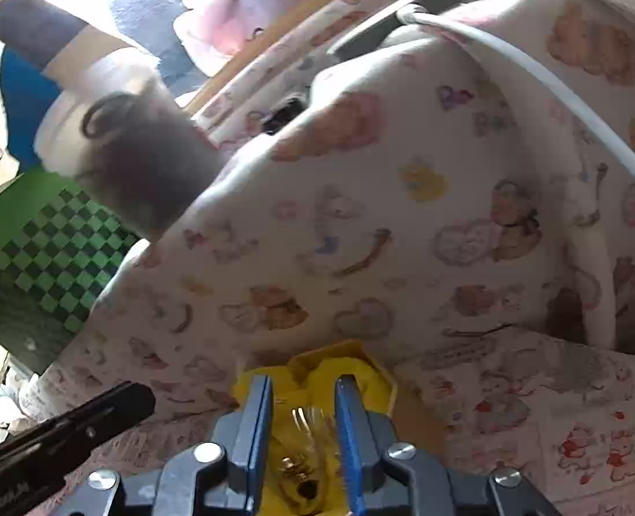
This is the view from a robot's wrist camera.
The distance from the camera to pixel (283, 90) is 0.217 metres.
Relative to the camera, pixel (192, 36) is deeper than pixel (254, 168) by 0.129 metres.
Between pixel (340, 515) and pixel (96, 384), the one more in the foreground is pixel (340, 515).
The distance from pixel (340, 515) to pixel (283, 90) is 0.239 metres.
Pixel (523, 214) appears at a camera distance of 0.134 metres.
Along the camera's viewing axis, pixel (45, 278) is 0.214 metres out.
